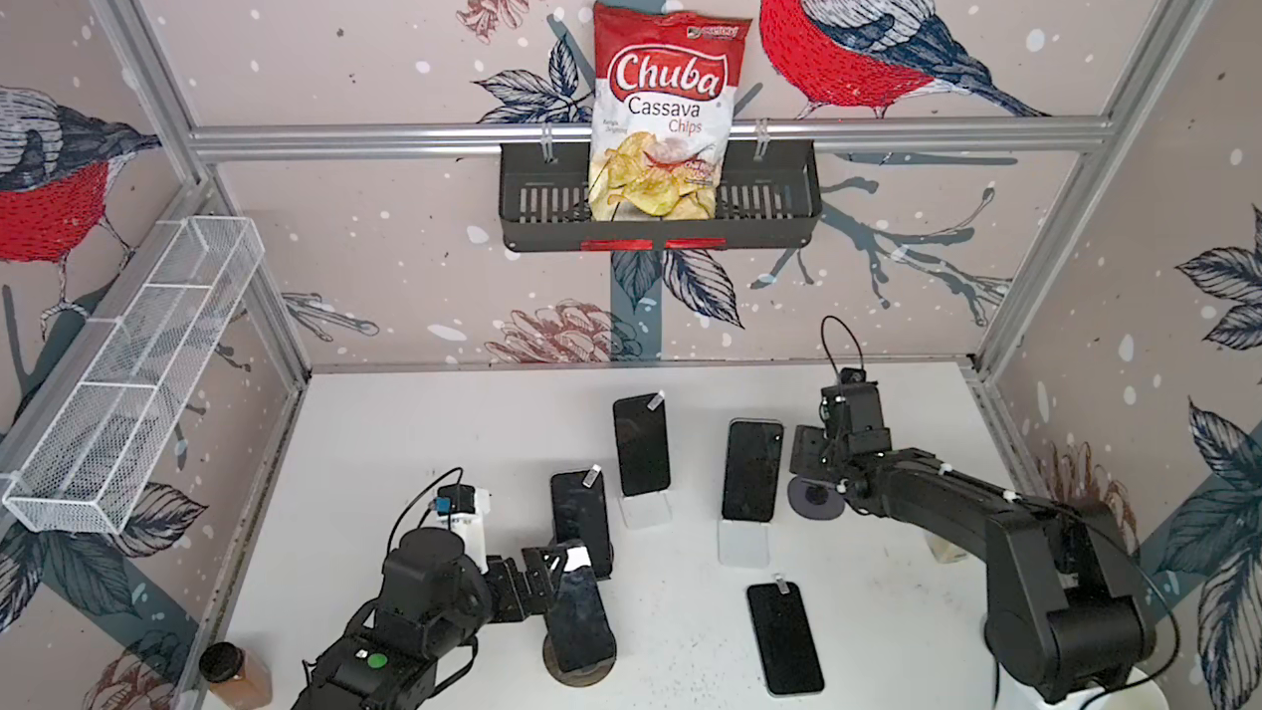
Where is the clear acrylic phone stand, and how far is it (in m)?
(741, 543), 1.008 m
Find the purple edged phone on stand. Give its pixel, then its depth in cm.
(581, 512), 93.3 cm
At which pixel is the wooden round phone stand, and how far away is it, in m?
(580, 676), 0.865 m
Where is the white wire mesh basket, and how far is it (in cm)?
(185, 301), 89.0 cm
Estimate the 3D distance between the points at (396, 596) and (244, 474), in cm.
66.4
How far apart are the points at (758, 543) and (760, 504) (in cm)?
6.2
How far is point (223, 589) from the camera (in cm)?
103.1
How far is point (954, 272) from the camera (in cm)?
115.1
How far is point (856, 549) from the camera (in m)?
1.01
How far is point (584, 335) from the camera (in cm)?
123.8
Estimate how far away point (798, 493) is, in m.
1.06
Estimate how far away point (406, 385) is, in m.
1.25
